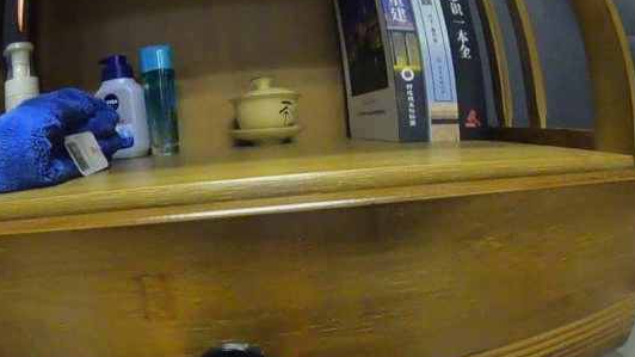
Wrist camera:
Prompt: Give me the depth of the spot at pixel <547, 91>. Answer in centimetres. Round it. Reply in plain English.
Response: About 30 centimetres from the camera.

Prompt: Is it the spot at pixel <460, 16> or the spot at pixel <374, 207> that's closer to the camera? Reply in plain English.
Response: The spot at pixel <374, 207> is nearer.

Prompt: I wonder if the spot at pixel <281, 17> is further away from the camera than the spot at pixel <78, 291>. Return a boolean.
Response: true

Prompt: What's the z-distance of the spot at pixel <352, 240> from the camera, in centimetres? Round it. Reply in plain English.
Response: It's 16 centimetres away.

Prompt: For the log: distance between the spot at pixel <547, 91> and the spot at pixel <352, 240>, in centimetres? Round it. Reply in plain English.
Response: ~27 centimetres

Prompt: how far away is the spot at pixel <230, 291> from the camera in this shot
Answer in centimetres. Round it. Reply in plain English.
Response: It's roughly 15 centimetres from the lens.

